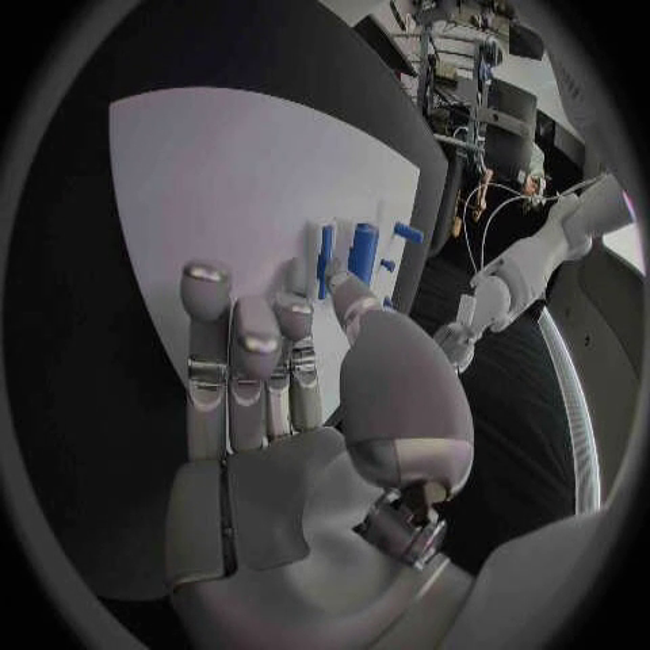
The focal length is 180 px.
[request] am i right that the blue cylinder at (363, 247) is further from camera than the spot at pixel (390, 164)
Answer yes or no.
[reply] no
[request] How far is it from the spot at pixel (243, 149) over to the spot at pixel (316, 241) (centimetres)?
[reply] 7.8 cm
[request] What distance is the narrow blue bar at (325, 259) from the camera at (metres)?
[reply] 0.133 m
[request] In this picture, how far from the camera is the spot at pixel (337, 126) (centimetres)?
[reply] 10.4 cm
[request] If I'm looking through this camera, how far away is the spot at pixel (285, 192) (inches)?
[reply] 4.0 in
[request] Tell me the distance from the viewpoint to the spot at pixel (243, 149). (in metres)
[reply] 0.071 m
